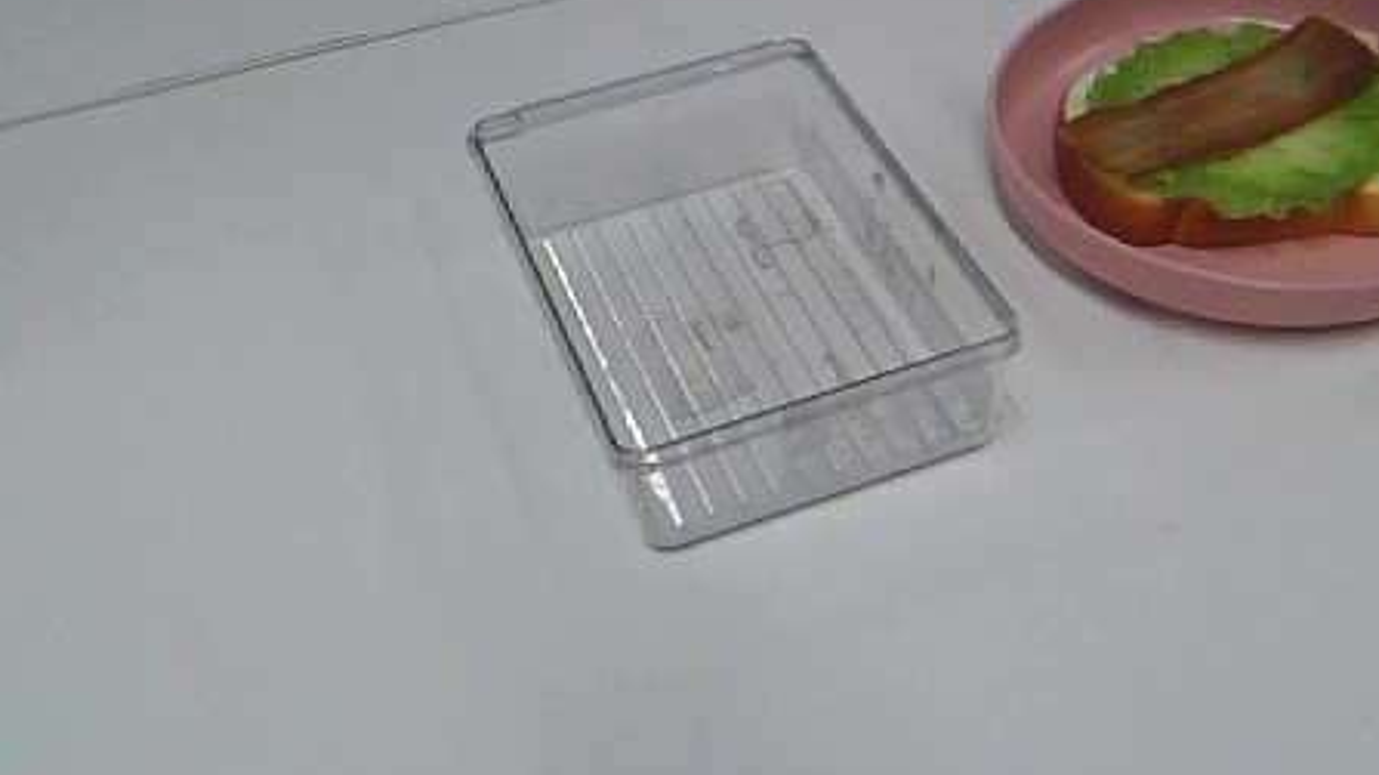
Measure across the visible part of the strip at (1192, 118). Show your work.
Physical span ~ 11.4 cm
Edges: (1092, 160), (1368, 46)
Apparent span = sqrt((1368 - 1092)**2 + (160 - 46)**2) = 299 px
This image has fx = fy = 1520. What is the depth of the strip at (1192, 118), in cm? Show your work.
Distance from the camera = focal length * physical span / apparent span = 1520 * 11.4 / 299 = 58.0 cm
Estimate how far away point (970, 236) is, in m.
0.578
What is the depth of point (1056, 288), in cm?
55.7
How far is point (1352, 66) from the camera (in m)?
0.568
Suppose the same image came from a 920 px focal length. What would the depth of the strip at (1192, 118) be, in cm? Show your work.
Distance from the camera = focal length * physical span / apparent span = 920 * 11.4 / 299 = 35.1 cm
